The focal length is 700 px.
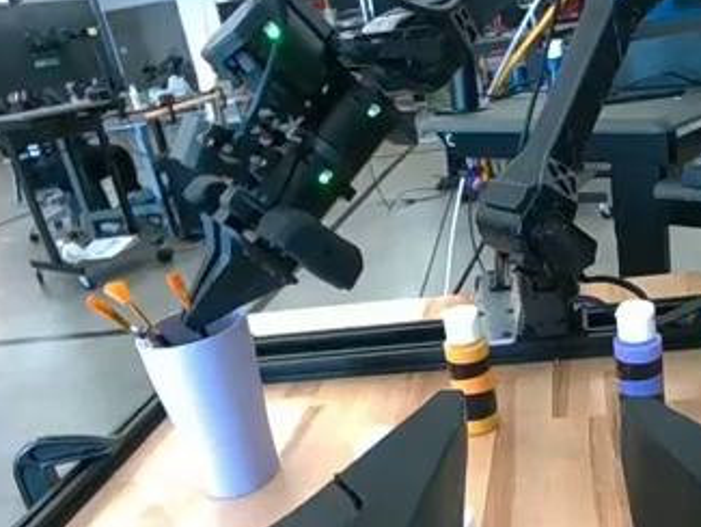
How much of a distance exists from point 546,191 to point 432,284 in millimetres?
2518

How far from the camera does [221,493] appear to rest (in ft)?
1.751

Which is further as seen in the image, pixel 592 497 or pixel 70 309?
pixel 70 309

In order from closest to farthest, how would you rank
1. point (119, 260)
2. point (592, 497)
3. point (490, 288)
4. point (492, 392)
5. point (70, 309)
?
point (592, 497) → point (492, 392) → point (490, 288) → point (70, 309) → point (119, 260)

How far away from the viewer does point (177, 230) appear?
4512mm

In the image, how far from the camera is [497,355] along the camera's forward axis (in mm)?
628

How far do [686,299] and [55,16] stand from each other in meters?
3.946

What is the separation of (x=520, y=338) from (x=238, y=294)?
0.890 ft

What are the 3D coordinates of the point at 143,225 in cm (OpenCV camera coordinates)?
(-122.0, -22.0, 454.4)

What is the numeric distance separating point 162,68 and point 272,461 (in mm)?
4841

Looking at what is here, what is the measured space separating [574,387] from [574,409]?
35 mm

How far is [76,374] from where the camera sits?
3.053 metres

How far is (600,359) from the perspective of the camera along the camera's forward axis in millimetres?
594

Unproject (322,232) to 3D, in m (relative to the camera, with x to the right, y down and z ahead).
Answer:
(-0.015, -0.018, 0.433)

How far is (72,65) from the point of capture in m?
3.969

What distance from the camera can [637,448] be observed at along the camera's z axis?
89 millimetres

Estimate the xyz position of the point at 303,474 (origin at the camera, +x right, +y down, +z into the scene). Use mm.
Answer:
(-34, 160, 539)

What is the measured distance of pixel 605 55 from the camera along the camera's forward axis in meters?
0.584

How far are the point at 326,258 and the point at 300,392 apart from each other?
10.39 inches

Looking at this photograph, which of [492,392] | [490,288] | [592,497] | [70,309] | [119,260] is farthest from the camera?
[119,260]

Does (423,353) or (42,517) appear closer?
(42,517)

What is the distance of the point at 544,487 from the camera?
1.486 feet

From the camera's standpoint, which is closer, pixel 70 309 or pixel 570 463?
pixel 570 463
